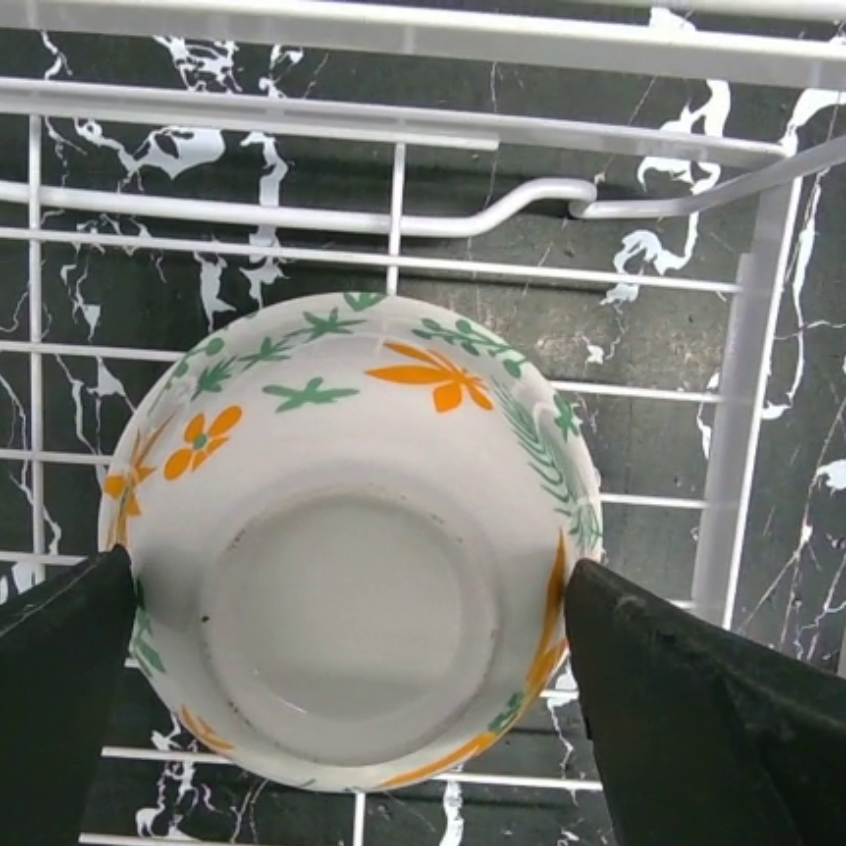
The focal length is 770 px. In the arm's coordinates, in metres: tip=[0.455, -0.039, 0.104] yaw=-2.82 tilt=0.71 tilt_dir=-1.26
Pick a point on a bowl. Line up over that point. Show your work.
Bowl: pixel (354, 505)
Going straight down, the gripper lands at: (345, 573)
Offset right in the picture ≈ 0.001 m
Offset up in the picture ≈ 0.016 m
Picture right, in the arm's axes = (cos(yaw), sin(yaw)) = (cos(-2.82), sin(-2.82)) = (-0.949, -0.316)
Picture up, in the arm's axes = (-sin(yaw), cos(yaw)) = (0.316, -0.949)
Move = offset right · picture right + offset up · picture up = 0.001 · (-0.949, -0.316) + 0.016 · (0.316, -0.949) = (0.004, -0.015) m
Target = tip + move = (0.455, -0.039) + (0.004, -0.015) = (0.459, -0.054) m
Length of the move = √(0.004² + (-0.015)²) = 0.016 m
Lined up to begin with (within 0.02 m)? 0.016 < 0.02, so yes
